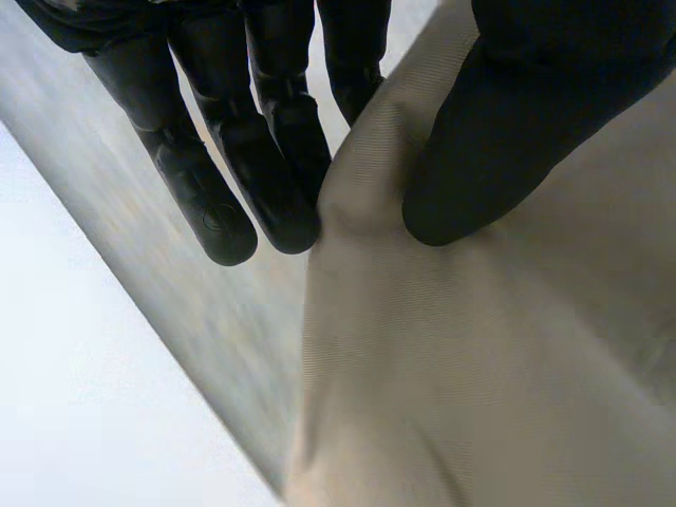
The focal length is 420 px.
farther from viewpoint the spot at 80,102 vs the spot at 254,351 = The spot at 80,102
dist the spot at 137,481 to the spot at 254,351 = 8 inches
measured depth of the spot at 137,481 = 20 inches
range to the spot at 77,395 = 21 inches
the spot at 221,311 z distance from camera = 21 inches
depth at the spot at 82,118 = 24 inches
